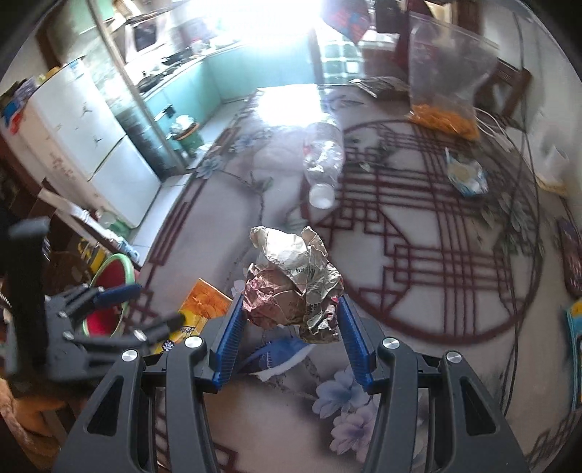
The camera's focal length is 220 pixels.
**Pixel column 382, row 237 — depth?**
259 mm

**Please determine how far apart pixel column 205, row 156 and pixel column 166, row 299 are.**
307 mm

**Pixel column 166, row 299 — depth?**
271 mm

